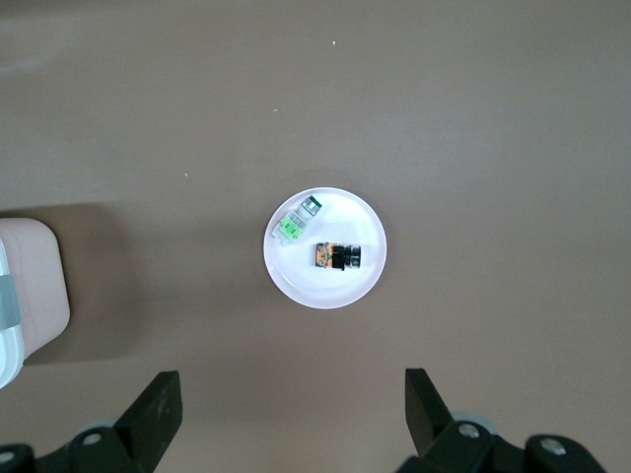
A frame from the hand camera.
Less than 0.3 m between the lens and the spot at pixel <35, 348>? (yes/no) No.
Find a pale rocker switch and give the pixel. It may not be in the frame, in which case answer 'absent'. absent
